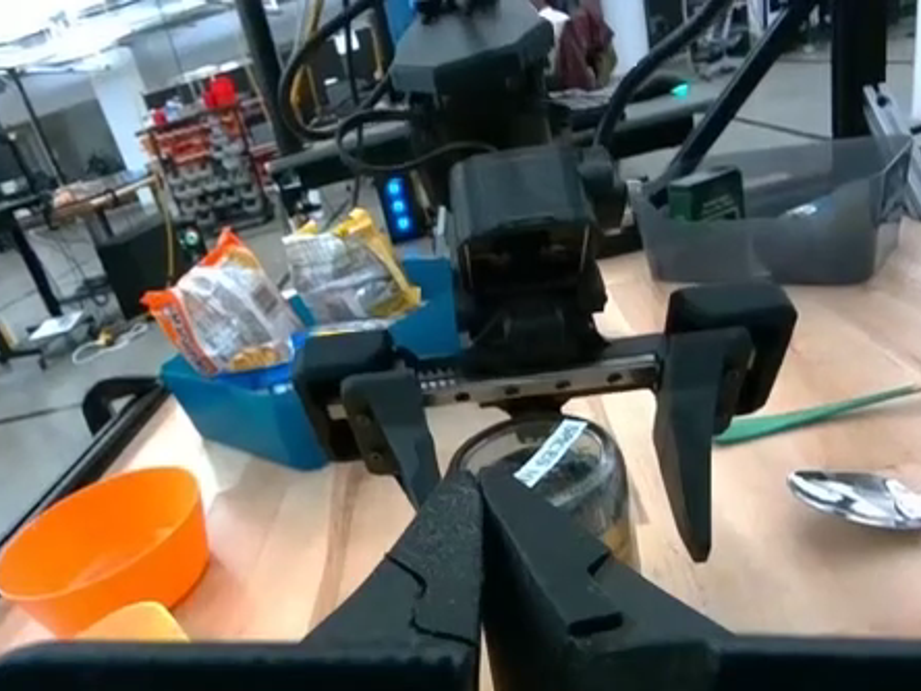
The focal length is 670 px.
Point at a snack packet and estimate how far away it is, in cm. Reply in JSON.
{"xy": [227, 318], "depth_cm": 55.2}
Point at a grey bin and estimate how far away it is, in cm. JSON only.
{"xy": [812, 237], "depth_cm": 51.0}
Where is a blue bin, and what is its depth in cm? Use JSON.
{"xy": [245, 407], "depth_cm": 47.8}
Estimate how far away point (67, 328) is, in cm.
409.6
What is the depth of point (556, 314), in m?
0.26
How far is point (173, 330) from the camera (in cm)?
54.7
